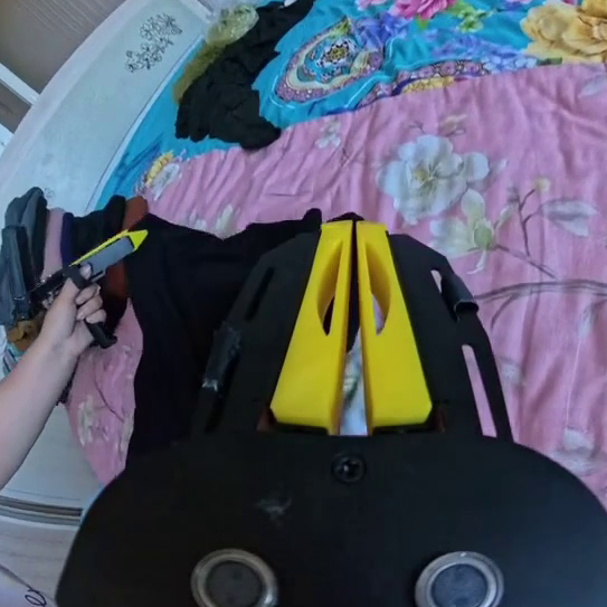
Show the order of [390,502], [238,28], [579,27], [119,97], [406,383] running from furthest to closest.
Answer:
[119,97], [238,28], [579,27], [406,383], [390,502]

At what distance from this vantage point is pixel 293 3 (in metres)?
0.645

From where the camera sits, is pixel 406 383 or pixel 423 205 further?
pixel 423 205

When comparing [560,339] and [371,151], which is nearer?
[560,339]

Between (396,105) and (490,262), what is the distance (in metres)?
0.276

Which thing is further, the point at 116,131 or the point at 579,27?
the point at 116,131

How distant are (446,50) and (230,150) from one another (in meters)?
0.471

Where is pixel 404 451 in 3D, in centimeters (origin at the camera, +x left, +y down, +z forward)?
(-1.7, 2.7, 5.3)

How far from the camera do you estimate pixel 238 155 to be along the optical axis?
1.902 feet

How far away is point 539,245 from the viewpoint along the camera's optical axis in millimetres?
227

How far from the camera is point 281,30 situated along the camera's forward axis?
0.673m

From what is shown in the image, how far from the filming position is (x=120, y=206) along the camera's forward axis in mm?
745

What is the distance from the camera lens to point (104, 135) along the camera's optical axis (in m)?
1.103

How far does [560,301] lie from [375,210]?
218mm

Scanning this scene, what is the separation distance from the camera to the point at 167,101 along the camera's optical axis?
1.084 metres

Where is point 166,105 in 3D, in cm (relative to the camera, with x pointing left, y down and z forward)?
(60.2, -77.2, 106.8)

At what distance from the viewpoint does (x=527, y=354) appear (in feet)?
0.729

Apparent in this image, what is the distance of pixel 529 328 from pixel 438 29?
1.647ft

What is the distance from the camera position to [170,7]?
1053 mm

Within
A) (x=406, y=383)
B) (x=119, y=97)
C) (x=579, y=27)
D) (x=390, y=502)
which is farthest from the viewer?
(x=119, y=97)

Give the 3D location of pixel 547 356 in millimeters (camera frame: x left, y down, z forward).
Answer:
(-194, 55, 212)

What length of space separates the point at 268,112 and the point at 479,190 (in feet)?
1.603

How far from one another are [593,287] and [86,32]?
1978 mm
